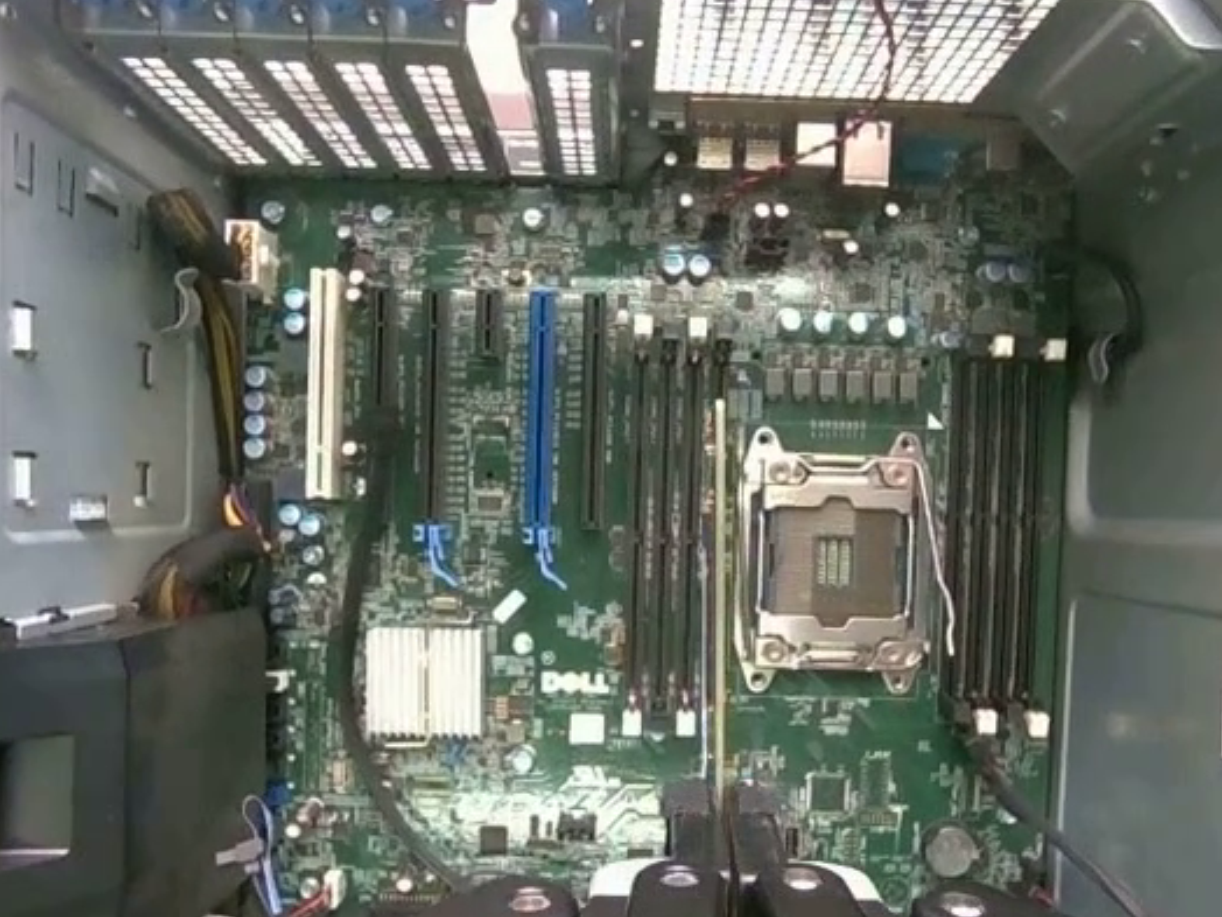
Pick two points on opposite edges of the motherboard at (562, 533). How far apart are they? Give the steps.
True span ~ 30.2 cm
Opposite edges: (279, 536), (1058, 528)
Span in pixels = sqrt((1058 - 279)**2 + (536 - 528)**2) = 779 px
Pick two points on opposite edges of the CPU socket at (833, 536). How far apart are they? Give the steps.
True span ~ 8.4 cm
Opposite edges: (831, 669), (835, 455)
Span in pixels = sqrt((835 - 831)**2 + (669 - 455)**2) = 214 px
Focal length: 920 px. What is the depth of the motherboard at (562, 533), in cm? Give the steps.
Depth = focal length * true span / span in pixels = 920 * 30.2 / 779 = 35.7 cm
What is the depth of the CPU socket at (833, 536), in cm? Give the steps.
Depth = focal length * true span / span in pixels = 920 * 8.4 / 214 = 36.1 cm
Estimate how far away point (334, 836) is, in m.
0.362
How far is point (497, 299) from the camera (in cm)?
35.0
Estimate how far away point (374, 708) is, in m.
0.353
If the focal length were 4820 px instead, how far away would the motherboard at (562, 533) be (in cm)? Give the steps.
Depth = focal length * true span / span in pixels = 4820 * 30.2 / 779 = 186.9 cm
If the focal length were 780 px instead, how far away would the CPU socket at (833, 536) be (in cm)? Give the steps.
Depth = focal length * true span / span in pixels = 780 * 8.4 / 214 = 30.6 cm
